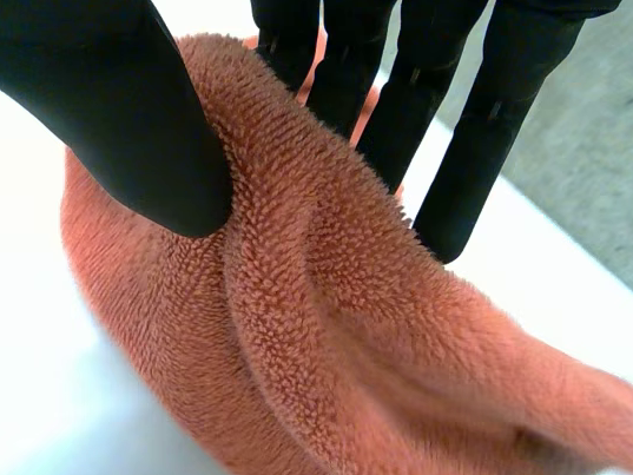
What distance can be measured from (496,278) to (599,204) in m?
0.281

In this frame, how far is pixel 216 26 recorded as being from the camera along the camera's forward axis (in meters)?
0.491

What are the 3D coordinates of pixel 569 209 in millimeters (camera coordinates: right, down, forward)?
(312, -35, 587)

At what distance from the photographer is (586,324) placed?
0.400 meters

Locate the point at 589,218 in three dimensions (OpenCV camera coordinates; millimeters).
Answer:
(330, -23, 574)

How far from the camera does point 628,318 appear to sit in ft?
1.553

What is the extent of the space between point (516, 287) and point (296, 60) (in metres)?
0.310

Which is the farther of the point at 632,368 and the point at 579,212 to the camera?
the point at 579,212

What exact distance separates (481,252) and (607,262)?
26.9 cm

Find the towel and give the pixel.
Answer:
[310,360]

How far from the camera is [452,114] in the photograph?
667 mm

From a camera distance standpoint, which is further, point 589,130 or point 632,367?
point 589,130

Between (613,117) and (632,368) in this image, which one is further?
(613,117)

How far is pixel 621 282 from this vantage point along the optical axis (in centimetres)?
55.8

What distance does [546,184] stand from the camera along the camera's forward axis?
1.974 ft

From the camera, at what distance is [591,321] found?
41.3 cm

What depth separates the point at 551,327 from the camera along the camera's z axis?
36.2cm

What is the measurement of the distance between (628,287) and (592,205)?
10.3 centimetres
